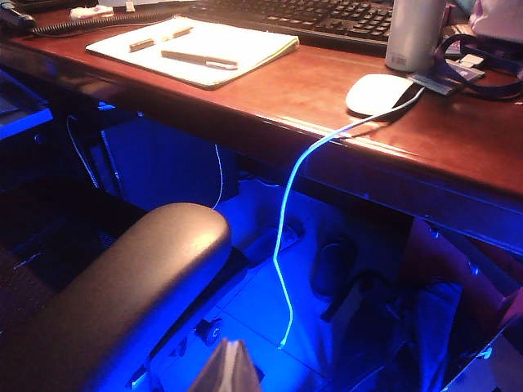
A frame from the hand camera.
State whether the chair armrest @ x=123, y=286 appears left or right of the gripper.
left
What's the approach-axis offset to the chair armrest @ x=123, y=286 from the fingertips, in m?
0.166
